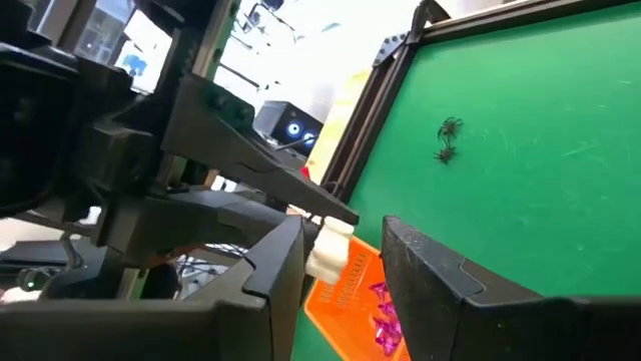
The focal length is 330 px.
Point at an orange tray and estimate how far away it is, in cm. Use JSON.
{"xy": [342, 305], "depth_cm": 42.4}
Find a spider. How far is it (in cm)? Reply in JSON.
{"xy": [453, 123], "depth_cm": 41.1}
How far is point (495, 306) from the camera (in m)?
0.052
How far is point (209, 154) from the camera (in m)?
0.121
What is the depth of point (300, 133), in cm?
199.3
